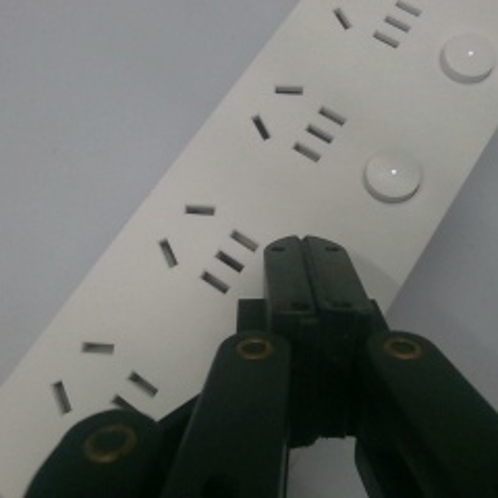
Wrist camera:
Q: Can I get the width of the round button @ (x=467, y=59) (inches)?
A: 0.6 in
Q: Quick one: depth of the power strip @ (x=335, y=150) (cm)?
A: 11.6 cm
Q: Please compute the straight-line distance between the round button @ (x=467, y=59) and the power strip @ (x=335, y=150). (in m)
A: 0.044 m
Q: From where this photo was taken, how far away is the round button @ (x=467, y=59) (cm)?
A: 11.9 cm
